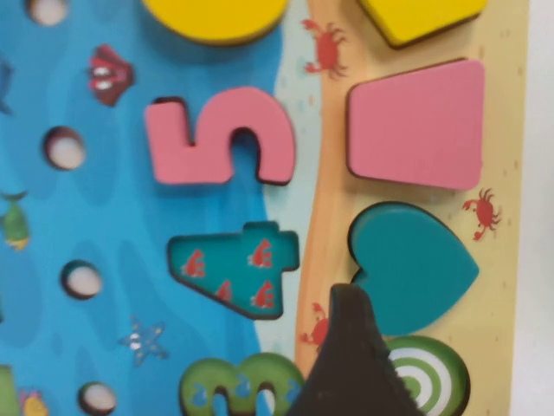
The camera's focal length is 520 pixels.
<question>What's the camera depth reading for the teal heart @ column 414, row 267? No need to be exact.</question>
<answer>14 cm</answer>
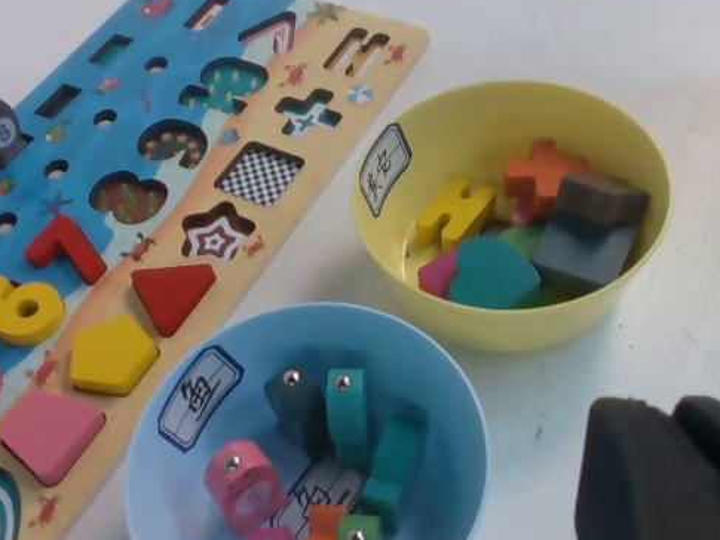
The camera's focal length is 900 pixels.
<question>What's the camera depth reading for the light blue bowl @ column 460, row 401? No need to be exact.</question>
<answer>29 cm</answer>
